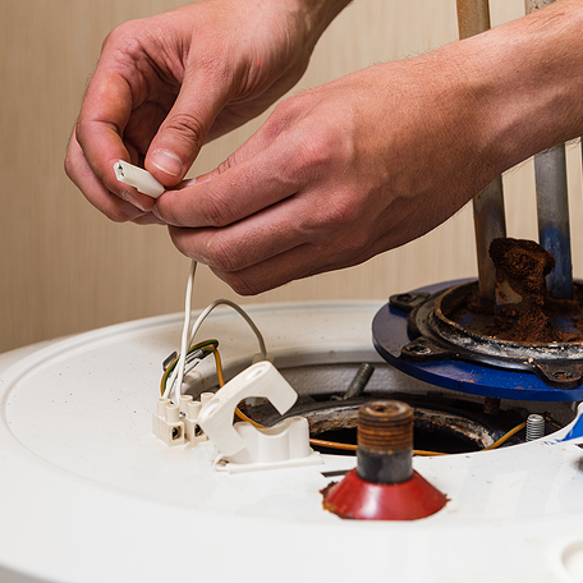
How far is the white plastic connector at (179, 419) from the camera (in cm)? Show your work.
Edges: (154, 434), (213, 394)
Actual size: about 3.8 cm
Apparent size = sqrt((213 - 154)^2 + (434 - 394)^2) = 71 px
Focal length: about 980 px
Depth = focal length * actual size / apparent size = 980 * 3.8 / 71 = 52.5 cm
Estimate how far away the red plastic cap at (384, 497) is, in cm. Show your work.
Edges: (322, 492), (446, 497)
Actual size: about 5.6 cm
Apparent size = sqrt((446 - 322)^2 + (497 - 492)^2) = 124 px
Depth = focal length * actual size / apparent size = 980 * 5.6 / 124 = 44.3 cm
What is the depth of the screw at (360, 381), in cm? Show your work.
Edges: (369, 362), (346, 399)
Actual size: about 3.1 cm
Apparent size = sqrt((369 - 346)^2 + (399 - 362)^2) = 44 px
Depth = focal length * actual size / apparent size = 980 * 3.1 / 44 = 69.0 cm
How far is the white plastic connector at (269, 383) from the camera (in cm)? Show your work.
Edges: (253, 363), (294, 466)
Actual size: about 5.6 cm
Apparent size = sqrt((294 - 253)^2 + (466 - 363)^2) = 111 px
Depth = focal length * actual size / apparent size = 980 * 5.6 / 111 = 49.4 cm
